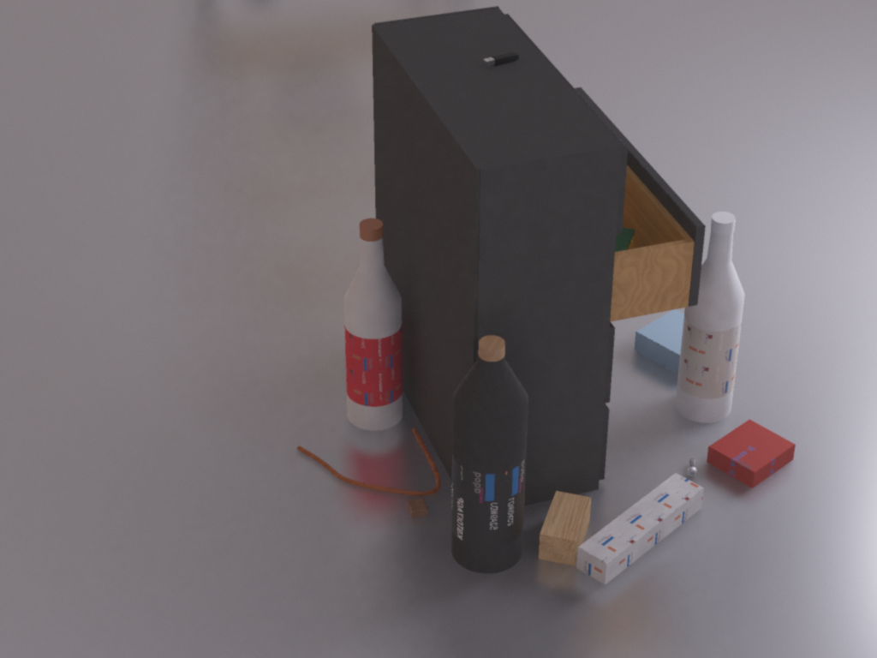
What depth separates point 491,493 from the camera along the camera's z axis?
209.0 cm

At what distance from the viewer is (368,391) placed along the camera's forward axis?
236.0 centimetres

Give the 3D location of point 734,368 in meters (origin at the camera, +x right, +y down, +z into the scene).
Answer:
(0.397, 0.053, 2.384)

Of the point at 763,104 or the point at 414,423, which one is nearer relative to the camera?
the point at 414,423

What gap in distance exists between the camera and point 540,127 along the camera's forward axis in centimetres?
205.0

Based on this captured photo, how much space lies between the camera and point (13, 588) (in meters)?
2.136

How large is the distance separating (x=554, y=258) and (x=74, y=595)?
70.0 centimetres

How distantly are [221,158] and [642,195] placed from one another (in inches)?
39.80

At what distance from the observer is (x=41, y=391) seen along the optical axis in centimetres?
246.6

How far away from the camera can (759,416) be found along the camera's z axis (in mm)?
2424

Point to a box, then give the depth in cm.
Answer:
(750, 453), 231.3 cm

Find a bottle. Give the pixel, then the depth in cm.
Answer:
(712, 331), 232.8 cm

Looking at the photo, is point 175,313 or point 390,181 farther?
point 175,313

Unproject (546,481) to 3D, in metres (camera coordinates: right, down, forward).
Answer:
(0.138, 0.193, 2.256)

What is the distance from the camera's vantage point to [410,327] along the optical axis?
2.368 m

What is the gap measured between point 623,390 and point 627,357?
8.0cm

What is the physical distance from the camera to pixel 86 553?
7.181 feet

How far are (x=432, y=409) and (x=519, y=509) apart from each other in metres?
0.259

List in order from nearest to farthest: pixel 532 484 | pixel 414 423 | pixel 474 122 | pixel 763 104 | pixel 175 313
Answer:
1. pixel 474 122
2. pixel 532 484
3. pixel 414 423
4. pixel 175 313
5. pixel 763 104
